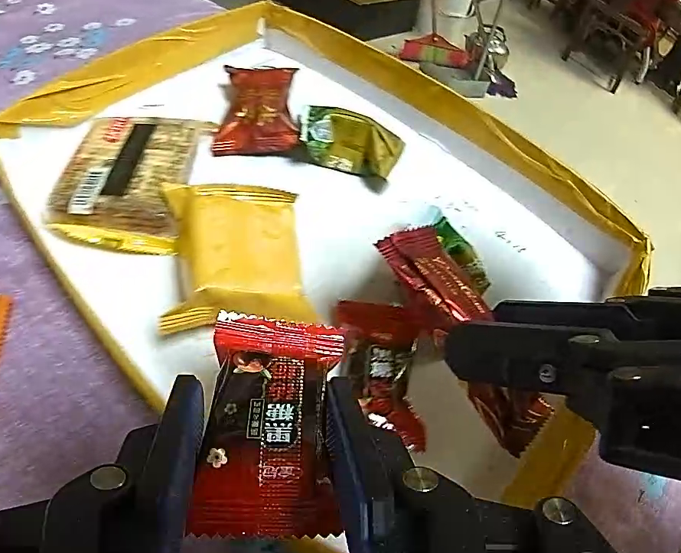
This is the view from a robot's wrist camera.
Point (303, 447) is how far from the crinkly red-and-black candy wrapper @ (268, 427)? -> 0.010 m
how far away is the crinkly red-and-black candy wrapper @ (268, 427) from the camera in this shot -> 0.109 m
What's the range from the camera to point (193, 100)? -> 0.292 m
